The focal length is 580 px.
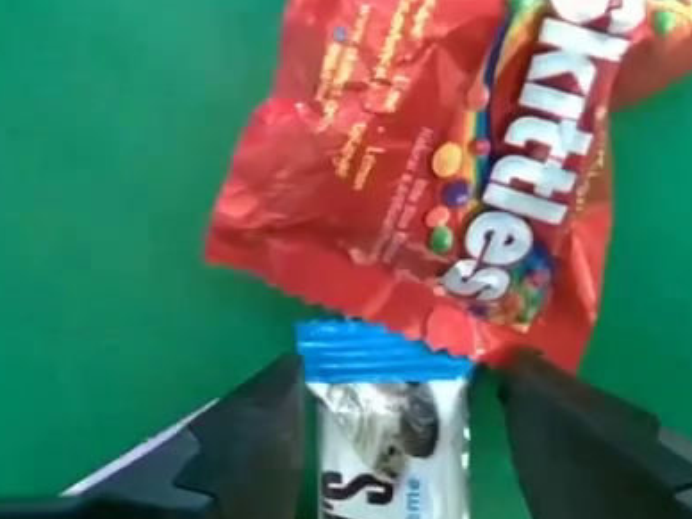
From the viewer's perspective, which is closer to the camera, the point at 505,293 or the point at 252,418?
the point at 252,418

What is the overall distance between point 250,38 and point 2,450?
0.346 ft

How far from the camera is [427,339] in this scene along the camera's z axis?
9.6 cm

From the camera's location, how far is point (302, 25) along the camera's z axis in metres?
0.102

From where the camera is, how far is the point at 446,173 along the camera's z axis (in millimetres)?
93

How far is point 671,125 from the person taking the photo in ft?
0.330

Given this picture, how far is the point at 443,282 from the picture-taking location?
0.314 ft

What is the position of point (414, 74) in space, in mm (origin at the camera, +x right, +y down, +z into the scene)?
(11, -30, 94)

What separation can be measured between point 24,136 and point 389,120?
0.267 feet

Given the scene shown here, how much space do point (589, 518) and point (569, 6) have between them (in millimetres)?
72

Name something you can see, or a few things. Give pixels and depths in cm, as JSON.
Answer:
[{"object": "blue-white candy packet", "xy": [384, 475], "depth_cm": 9.8}, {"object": "red candy packet", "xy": [491, 154], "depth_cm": 9.2}]

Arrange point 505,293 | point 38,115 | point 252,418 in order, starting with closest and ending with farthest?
1. point 252,418
2. point 505,293
3. point 38,115

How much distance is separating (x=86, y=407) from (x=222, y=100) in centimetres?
7.2

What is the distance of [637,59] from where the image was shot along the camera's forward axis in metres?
0.089

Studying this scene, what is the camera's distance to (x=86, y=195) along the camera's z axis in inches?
4.82

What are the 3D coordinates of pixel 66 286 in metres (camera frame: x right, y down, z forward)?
(-0.060, 0.006, 0.124)

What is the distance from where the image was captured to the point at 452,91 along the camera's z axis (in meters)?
0.092

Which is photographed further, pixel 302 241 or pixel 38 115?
pixel 38 115
